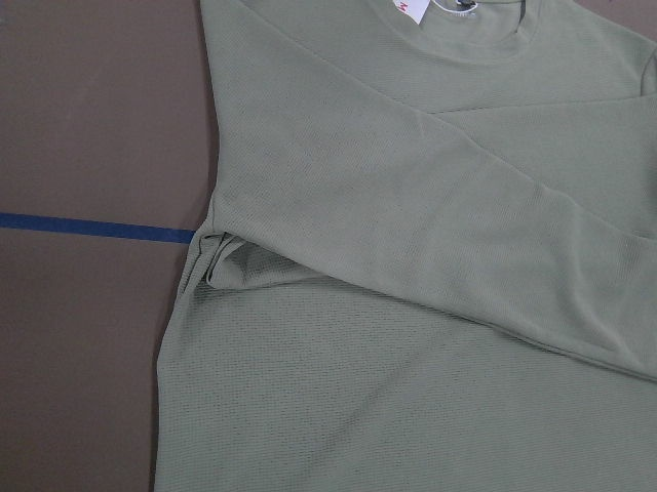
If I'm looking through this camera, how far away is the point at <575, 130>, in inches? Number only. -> 18.3
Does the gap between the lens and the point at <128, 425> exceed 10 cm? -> Yes.
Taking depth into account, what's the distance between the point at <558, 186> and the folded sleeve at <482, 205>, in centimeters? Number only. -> 8.8
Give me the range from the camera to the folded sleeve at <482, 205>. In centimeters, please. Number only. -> 41.0
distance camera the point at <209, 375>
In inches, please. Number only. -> 12.4
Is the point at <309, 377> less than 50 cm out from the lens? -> Yes.
